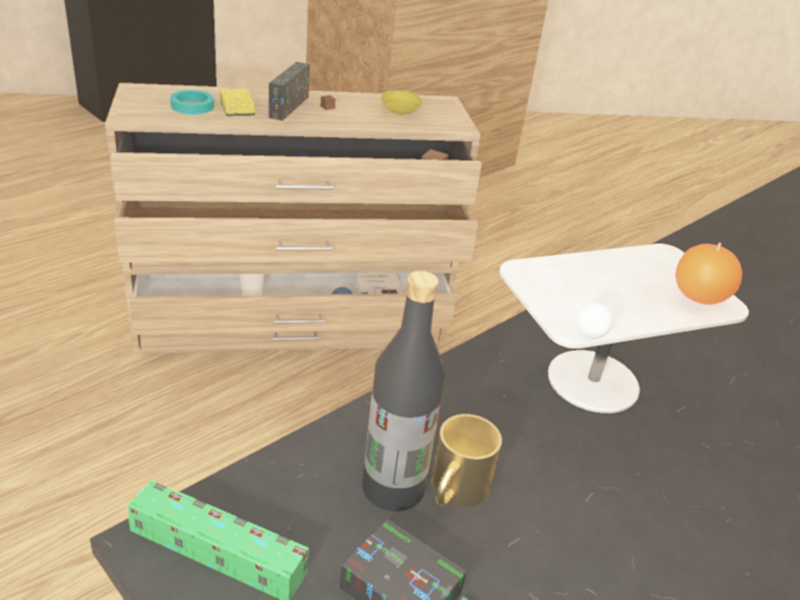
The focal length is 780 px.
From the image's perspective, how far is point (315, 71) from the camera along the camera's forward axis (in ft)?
9.774

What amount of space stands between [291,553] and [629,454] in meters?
0.477

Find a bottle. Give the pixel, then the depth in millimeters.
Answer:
(405, 404), 812 millimeters

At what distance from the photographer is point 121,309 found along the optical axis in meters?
2.339

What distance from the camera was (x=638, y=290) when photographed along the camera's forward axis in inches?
41.09

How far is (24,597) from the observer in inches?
60.90

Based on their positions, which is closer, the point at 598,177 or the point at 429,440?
the point at 429,440

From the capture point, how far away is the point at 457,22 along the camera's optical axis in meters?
2.783

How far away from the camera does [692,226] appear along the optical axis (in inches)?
62.39

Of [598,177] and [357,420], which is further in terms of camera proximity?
[598,177]

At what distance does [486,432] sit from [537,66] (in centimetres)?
333.2

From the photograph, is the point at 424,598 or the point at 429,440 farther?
the point at 429,440

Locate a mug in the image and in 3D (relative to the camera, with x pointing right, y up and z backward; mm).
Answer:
(464, 469), at (74, -194, -887)

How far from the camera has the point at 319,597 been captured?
31.72 inches

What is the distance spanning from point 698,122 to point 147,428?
11.220ft

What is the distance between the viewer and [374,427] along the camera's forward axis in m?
0.855

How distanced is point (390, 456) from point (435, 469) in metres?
0.092

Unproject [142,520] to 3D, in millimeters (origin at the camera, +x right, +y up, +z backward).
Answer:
(-274, -235, -827)

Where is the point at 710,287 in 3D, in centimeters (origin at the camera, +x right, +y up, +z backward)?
(39.5, 1.6, -98.7)
